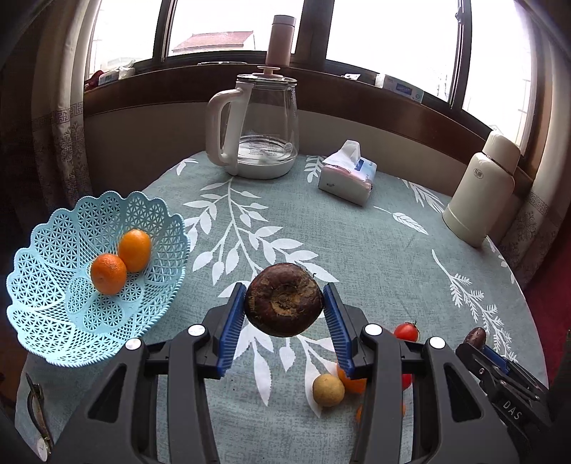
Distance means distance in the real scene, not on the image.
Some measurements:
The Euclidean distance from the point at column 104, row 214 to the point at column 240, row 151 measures 0.262m.
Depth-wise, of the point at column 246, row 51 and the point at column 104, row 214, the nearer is the point at column 104, row 214.
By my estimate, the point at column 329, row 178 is 0.379m from the camera.
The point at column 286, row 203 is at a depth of 0.337m.
